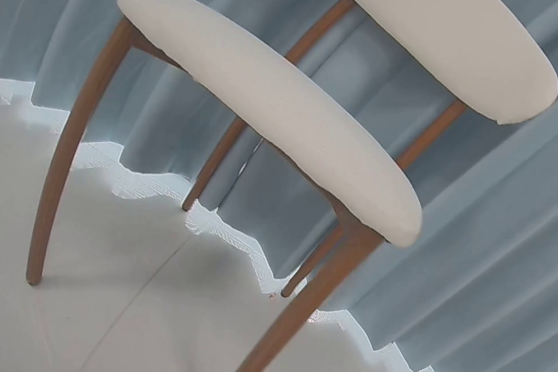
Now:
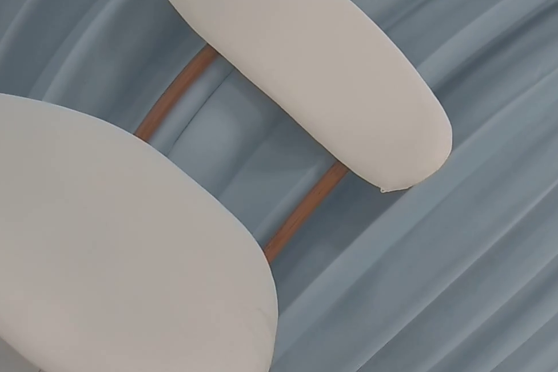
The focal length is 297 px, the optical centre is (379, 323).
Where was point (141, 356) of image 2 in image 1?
[352, 165]
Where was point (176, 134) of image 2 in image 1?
[317, 65]
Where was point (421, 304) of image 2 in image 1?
[517, 240]
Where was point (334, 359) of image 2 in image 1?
[430, 286]
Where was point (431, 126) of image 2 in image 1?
[540, 73]
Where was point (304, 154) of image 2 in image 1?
[424, 95]
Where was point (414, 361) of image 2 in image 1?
[502, 301]
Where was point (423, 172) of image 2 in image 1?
[535, 109]
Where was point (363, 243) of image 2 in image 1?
[472, 175]
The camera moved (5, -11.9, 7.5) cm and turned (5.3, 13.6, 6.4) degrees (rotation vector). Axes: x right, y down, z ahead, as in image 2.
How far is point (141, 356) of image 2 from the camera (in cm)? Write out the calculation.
Same point in image 1: (352, 165)
Lens distortion: too large to triangulate
Estimated depth ~ 14.1 cm
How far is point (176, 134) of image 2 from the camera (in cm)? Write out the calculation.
Same point in image 1: (317, 65)
Lens distortion: too large to triangulate
Estimated depth ~ 39.9 cm
